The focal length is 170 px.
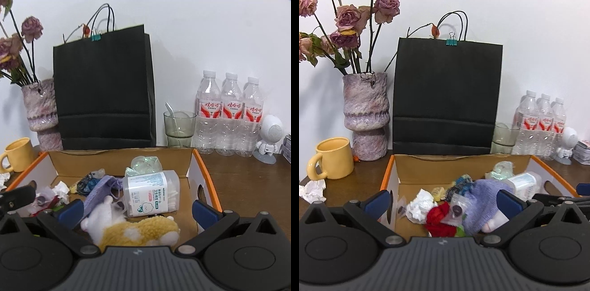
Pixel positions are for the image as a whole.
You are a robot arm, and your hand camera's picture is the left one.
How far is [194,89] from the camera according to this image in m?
0.428

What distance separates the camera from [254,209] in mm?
245

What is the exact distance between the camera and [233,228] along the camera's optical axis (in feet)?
0.236

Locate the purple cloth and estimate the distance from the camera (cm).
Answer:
[102,190], 22.6 cm

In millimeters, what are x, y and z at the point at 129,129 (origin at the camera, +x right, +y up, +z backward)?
(-37, 36, -384)

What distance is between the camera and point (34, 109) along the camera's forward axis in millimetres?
391

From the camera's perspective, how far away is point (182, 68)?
40.8 centimetres

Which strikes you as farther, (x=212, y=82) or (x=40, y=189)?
(x=212, y=82)

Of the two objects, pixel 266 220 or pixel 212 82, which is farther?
pixel 212 82

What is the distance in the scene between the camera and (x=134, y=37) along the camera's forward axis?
0.291m

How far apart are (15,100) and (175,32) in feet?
2.176

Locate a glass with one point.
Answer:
(179, 127)

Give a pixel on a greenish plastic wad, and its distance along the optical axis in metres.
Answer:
(145, 164), 0.293 metres

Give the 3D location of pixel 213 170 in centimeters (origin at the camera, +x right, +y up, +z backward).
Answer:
(16.2, -5.7, -37.0)

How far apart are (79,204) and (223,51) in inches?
18.46

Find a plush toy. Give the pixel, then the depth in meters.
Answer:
(138, 230), 0.168 meters

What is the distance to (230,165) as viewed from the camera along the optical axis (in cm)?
38.5

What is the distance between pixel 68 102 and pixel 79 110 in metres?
0.037

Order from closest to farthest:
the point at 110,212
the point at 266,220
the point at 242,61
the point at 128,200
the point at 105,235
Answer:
the point at 266,220, the point at 105,235, the point at 110,212, the point at 128,200, the point at 242,61

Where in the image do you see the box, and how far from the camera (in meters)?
[204, 172], 0.242 meters

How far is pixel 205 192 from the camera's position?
226 millimetres

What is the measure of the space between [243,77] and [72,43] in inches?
17.81
